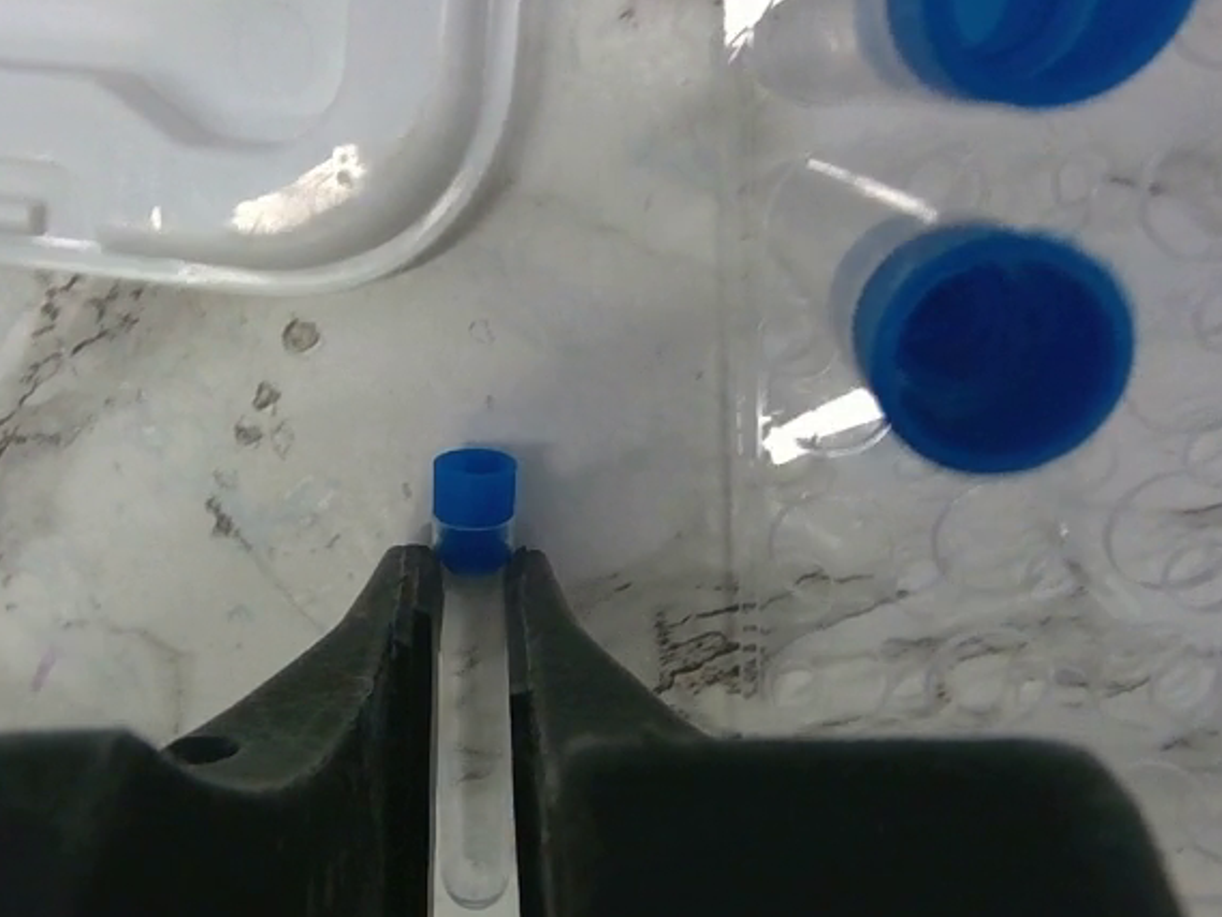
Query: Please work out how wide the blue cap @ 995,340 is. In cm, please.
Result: Approx. 3.6 cm.
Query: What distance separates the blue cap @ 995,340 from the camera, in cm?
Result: Approx. 12.7 cm.
